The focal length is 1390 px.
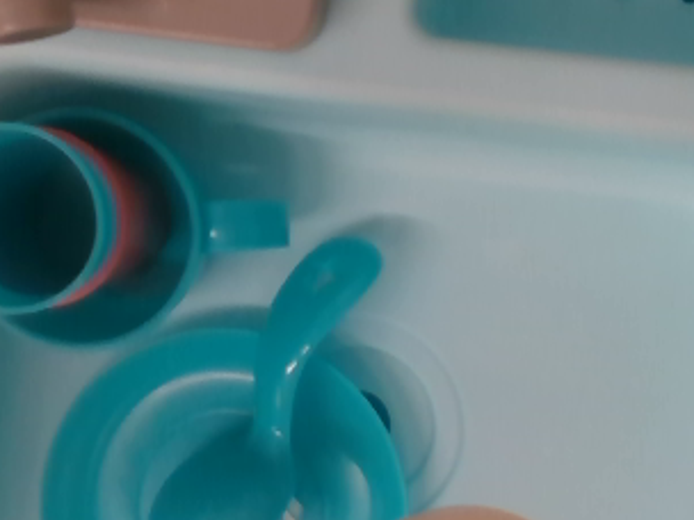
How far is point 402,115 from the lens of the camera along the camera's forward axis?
12.48 inches

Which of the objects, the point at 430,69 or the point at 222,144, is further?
the point at 222,144

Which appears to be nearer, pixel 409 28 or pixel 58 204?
pixel 409 28

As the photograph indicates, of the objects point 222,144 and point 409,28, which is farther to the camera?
point 222,144

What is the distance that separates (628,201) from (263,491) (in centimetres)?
12.0

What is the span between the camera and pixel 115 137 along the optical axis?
0.34 meters

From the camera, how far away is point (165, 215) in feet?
1.18

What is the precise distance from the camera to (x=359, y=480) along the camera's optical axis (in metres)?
0.36

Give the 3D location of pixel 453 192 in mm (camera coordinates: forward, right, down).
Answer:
(365, 28, -18)

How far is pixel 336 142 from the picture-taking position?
1.207 ft

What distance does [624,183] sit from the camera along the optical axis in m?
0.36

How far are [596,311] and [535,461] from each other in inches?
1.74

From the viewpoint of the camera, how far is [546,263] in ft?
1.19

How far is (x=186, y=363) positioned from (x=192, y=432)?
1.9 centimetres

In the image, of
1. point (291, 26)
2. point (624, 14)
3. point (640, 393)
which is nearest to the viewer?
point (291, 26)

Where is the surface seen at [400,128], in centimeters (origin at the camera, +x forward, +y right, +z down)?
(35.9, 1.4, -3.4)

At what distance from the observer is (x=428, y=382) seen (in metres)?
0.37

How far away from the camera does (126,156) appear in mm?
347

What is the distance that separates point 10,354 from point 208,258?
0.186 ft

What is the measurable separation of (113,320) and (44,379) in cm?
4.6

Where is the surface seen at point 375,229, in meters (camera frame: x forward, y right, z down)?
(0.370, 0.008, -0.008)

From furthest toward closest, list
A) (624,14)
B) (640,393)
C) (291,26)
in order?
1. (640,393)
2. (624,14)
3. (291,26)

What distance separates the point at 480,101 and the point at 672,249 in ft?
0.28
